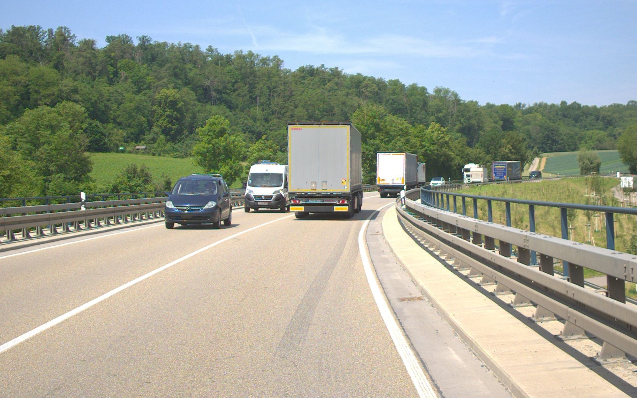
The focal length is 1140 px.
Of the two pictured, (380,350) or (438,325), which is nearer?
(380,350)

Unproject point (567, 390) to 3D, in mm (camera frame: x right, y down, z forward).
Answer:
(1690, 1306, 7657)

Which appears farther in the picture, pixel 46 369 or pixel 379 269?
pixel 379 269

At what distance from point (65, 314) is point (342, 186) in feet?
107

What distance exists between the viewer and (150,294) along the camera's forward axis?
15.1 meters

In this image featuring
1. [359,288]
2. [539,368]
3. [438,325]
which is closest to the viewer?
[539,368]

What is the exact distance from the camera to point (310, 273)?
18568 millimetres

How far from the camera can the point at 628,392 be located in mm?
7502

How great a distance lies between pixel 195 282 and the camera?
55.4ft

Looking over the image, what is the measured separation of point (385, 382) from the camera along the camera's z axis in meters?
8.63

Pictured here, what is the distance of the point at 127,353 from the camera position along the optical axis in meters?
9.90

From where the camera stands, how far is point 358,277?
17.8 metres

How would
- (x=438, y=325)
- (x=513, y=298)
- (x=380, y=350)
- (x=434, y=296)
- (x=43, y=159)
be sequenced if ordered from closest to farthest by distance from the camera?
(x=380, y=350) < (x=438, y=325) < (x=513, y=298) < (x=434, y=296) < (x=43, y=159)

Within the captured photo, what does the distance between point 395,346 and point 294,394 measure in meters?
2.48

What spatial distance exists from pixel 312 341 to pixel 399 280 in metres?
6.76

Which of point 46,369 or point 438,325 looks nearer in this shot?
point 46,369

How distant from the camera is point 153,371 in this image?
8963 mm

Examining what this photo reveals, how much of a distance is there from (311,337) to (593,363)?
10.4 ft

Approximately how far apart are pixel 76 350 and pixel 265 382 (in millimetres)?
2279

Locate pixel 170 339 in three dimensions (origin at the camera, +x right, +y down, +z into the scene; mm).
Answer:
(-1389, 1362, 10803)

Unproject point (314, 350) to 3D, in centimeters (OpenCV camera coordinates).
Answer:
(-2, 137, 1010)

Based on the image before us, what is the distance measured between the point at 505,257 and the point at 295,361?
3.52 metres

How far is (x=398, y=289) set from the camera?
1601 centimetres
